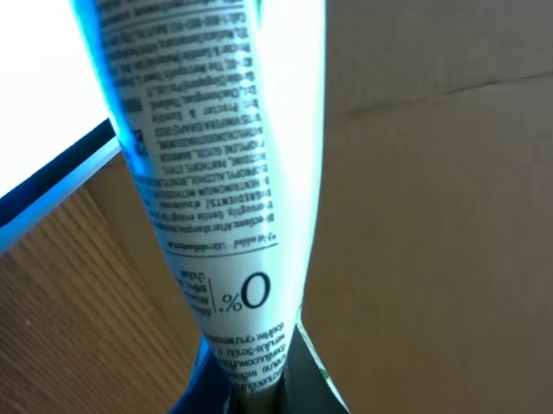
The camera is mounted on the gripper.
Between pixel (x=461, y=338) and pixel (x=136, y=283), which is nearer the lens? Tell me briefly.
Pixel (x=136, y=283), I think.
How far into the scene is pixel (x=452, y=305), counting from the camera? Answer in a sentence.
Pixel (x=452, y=305) sits about 31.3 cm away.
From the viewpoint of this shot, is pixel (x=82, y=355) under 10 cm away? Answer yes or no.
no
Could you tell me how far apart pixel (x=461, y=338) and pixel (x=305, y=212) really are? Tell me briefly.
~33.2 cm
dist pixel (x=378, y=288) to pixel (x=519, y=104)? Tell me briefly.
Estimated: 16.1 cm.
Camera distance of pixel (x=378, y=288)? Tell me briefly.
Roughly 30.4 cm from the viewpoint.
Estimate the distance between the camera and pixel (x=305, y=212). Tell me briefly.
Roughly 6.8 cm from the viewpoint.
